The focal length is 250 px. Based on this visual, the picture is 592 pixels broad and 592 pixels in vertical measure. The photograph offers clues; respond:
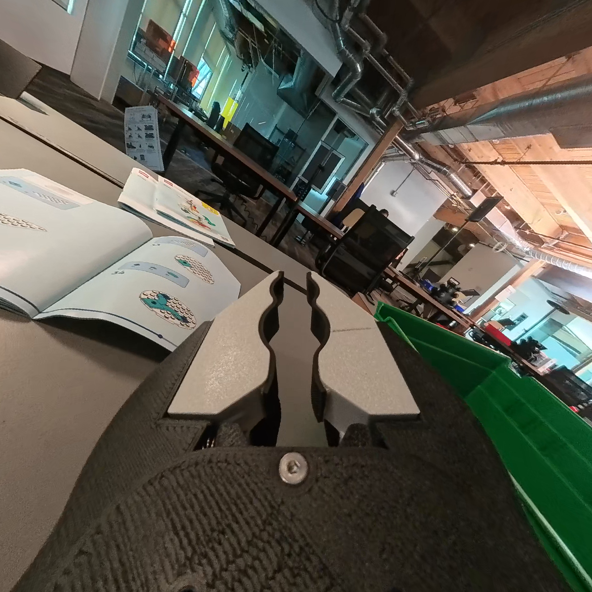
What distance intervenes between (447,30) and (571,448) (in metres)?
4.604

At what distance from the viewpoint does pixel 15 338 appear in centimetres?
13.2

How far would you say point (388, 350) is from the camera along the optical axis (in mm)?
83

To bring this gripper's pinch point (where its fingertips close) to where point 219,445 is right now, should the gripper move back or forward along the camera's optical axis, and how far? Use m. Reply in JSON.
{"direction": "back", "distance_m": 0.095}

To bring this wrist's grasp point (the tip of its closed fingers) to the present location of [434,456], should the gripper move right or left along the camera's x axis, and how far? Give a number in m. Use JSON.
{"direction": "right", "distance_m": 0.031}

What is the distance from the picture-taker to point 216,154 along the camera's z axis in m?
2.606

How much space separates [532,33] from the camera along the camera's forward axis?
2.260 m

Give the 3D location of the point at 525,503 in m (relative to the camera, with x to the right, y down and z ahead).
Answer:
(0.101, 0.091, 0.109)

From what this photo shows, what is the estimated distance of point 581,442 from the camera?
0.238 m

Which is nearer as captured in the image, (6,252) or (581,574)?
(581,574)

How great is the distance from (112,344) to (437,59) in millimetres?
5356

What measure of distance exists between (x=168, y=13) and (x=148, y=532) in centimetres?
684.3

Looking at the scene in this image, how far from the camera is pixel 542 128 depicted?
8.083 feet

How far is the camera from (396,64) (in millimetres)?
3785

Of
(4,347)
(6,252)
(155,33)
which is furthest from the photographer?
(155,33)

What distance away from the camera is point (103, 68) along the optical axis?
370.3 cm

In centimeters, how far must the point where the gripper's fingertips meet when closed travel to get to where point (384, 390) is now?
9.6

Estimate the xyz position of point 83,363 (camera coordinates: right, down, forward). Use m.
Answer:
(-0.122, 0.039, 0.142)

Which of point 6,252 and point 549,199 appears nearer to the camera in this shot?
point 6,252

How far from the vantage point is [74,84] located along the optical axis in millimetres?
3685

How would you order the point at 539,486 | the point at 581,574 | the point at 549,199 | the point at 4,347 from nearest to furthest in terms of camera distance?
the point at 581,574 < the point at 4,347 < the point at 539,486 < the point at 549,199

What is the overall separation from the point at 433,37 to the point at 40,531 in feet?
16.592

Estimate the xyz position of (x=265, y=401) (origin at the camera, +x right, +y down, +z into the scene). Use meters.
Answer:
(-0.009, 0.030, 0.071)

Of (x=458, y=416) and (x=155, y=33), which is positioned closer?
(x=458, y=416)

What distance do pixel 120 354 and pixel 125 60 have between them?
5.859 m

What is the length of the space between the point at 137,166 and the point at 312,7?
16.677ft

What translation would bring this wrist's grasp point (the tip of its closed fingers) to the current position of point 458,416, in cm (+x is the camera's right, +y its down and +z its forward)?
(4.2, 4.4, -9.0)
